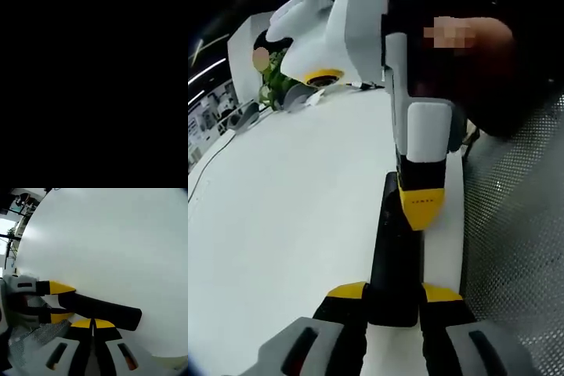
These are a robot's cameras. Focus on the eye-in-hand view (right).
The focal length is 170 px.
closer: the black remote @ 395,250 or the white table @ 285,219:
black remote
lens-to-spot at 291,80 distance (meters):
0.428
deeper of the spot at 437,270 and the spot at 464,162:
spot at 464,162
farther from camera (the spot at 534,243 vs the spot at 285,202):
spot at 285,202
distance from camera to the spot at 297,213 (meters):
0.176
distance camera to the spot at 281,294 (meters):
0.114
